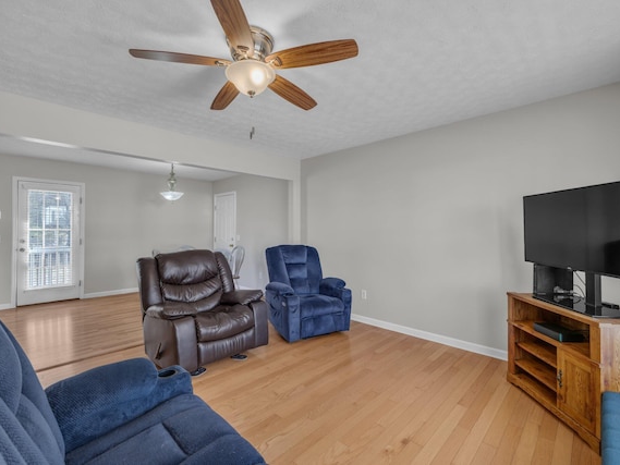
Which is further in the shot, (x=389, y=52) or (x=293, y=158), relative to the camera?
(x=293, y=158)

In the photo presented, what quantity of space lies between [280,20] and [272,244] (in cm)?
416

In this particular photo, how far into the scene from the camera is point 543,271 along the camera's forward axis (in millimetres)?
2377

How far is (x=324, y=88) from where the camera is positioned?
242cm

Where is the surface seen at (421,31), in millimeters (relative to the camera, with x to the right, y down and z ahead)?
(648, -1181, 1751)

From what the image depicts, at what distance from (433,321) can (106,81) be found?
3.87 metres

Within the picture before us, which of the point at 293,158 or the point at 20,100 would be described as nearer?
the point at 20,100

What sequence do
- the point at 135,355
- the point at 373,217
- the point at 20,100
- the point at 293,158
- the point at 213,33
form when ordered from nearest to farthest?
1. the point at 213,33
2. the point at 20,100
3. the point at 135,355
4. the point at 373,217
5. the point at 293,158

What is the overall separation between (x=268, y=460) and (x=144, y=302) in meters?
1.84

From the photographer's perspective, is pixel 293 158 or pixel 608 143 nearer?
pixel 608 143

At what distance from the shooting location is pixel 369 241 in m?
3.97

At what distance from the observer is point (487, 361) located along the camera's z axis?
290cm

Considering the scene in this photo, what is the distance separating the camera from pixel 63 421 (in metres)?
1.11

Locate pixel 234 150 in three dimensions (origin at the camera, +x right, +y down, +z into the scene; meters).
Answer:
(-1.01, -1.09, 3.92)

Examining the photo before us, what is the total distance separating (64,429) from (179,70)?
219 centimetres

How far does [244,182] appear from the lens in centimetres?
608

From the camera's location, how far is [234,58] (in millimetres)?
1657

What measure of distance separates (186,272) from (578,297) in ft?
11.0

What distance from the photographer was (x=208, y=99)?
2.61m

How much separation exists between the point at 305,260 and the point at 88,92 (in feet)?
9.26

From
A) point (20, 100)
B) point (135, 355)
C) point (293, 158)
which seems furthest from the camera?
point (293, 158)

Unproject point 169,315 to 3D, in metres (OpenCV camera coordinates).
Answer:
(-1.22, 0.72, 2.52)

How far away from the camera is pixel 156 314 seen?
2.55m
